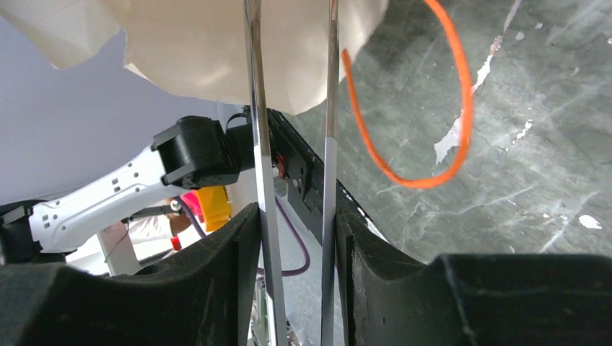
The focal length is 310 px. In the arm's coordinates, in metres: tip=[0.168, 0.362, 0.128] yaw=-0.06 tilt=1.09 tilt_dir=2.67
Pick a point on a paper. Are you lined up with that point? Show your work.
Paper: pixel (185, 50)
Where the gripper would land, going straight down: (459, 157)
Offset right in the image ≈ -0.104 m
Offset up in the image ≈ 0.061 m
Image right, in the arm's axes = (cos(yaw), sin(yaw)) = (cos(-0.06), sin(-0.06)) = (0.998, -0.060)
Image up, in the arm's axes = (-sin(yaw), cos(yaw)) = (0.060, 0.998)
Move = offset right * image right + offset up * image up = -0.104 * (0.998, -0.060) + 0.061 * (0.060, 0.998) = (-0.100, 0.067) m
Goal = tip + move = (0.168, 0.362) + (-0.100, 0.067) = (0.068, 0.429) m
Distance to move = sqrt((-0.100)^2 + 0.067^2) = 0.120 m
Lined up (within 0.02 m)? 0.120 >= 0.02, so no
